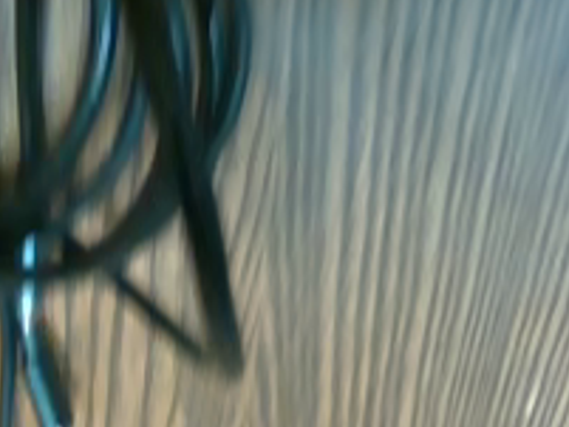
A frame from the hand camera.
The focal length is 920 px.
From the viewpoint of this photo, pixel (290, 91) is 197 mm away.
The distance between the lens and pixel (485, 159) is 206 mm.
Between pixel (89, 306) and pixel (346, 66), the nearer to the camera turns out to be pixel (346, 66).
